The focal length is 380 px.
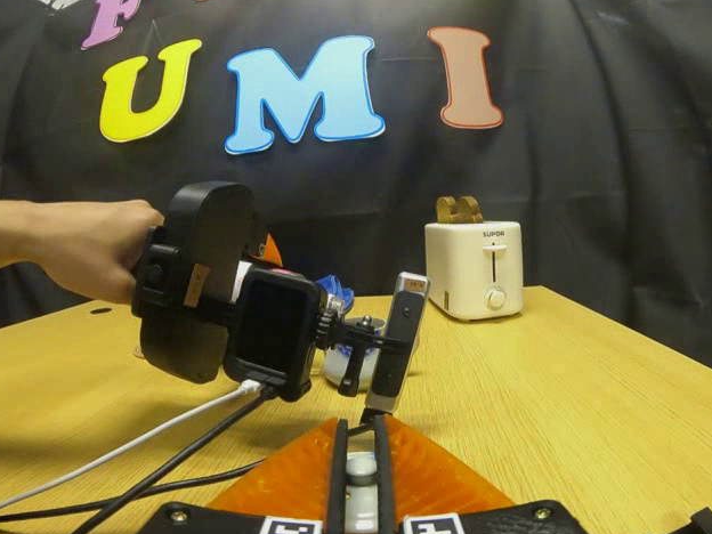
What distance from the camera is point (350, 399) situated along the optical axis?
0.330 m

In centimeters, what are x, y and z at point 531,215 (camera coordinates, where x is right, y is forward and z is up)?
(39.2, 74.2, 13.1)

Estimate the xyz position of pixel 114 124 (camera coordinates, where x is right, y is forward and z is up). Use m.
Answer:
(-0.623, 0.722, 0.413)

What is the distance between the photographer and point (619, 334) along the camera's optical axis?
404mm

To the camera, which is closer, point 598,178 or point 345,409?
point 345,409

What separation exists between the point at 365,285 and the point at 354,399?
0.467 meters

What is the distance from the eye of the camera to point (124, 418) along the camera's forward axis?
27.5cm

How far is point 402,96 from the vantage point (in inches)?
28.04

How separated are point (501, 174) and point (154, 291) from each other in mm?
749

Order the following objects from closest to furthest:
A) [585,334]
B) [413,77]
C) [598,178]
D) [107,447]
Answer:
1. [107,447]
2. [585,334]
3. [598,178]
4. [413,77]

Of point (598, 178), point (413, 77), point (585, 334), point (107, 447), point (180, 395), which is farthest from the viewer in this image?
point (413, 77)

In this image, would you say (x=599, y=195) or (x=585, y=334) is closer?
(x=585, y=334)

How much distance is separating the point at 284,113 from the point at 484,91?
1.494 ft

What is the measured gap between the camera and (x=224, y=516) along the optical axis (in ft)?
0.214

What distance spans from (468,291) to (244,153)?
0.567m

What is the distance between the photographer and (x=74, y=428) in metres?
0.238

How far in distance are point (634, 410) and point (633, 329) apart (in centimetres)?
49.3

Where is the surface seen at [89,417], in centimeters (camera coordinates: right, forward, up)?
(-26.9, 26.5, -17.3)

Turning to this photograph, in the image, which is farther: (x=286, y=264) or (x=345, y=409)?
(x=286, y=264)

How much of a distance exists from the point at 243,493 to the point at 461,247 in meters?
0.495

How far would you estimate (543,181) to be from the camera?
0.725 metres

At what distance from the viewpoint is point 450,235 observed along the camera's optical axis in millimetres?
546

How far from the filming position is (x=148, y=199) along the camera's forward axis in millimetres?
763
